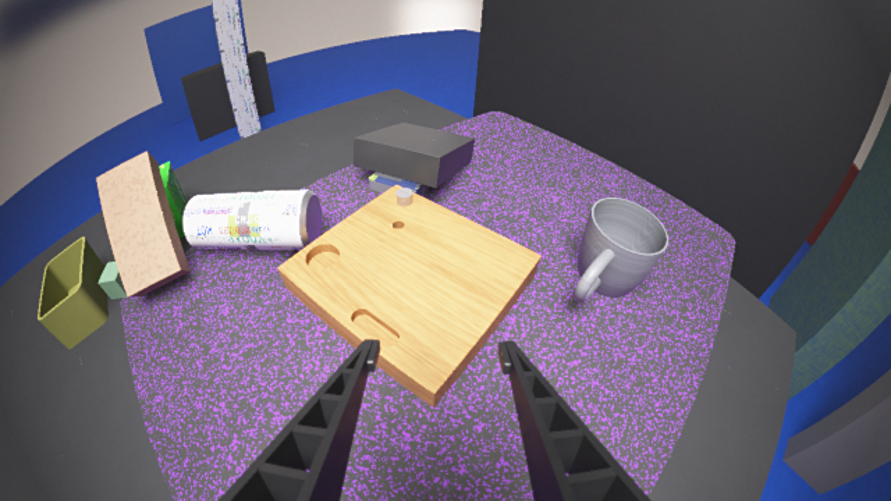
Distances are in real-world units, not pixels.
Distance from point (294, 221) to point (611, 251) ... 25 centimeters
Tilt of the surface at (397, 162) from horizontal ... 77°
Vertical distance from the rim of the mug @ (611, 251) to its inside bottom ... 5 centimeters
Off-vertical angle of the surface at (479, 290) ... 90°
